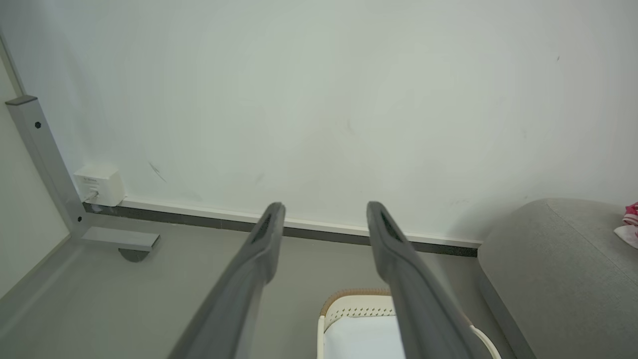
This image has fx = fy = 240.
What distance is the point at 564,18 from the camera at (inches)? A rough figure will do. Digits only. 18
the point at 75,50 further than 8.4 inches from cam yes
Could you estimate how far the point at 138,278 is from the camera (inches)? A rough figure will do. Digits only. 22
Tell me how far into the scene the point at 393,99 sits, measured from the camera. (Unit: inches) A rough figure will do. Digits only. 21
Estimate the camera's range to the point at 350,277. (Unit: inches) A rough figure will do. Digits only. 27
